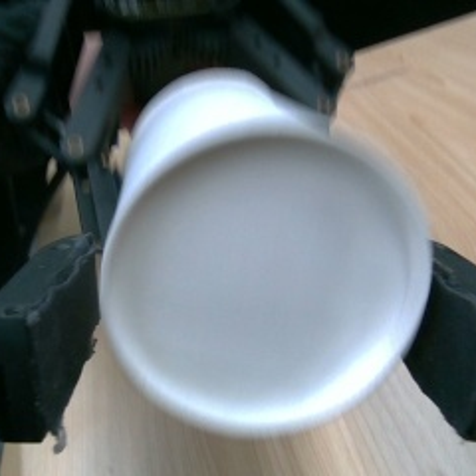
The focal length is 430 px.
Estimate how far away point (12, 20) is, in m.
0.306
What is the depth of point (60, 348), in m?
0.074
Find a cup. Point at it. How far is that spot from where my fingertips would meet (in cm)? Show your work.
Where the fingertips would meet: at (237, 263), depth ≈ 11.2 cm
Cup: at (266, 260), depth ≈ 8.6 cm
Forward = object depth - fingertip depth = 8.6 - 11.2 = -2.6 cm
Right of the fingertips ≈ 0.4 cm
Down from the fingertips ≈ -0.2 cm
Distance = √(forward² + right² + down²) = √((-2.6)² + 0.4² + (-0.2)²) = 2.6 cm
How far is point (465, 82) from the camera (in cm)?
39.6
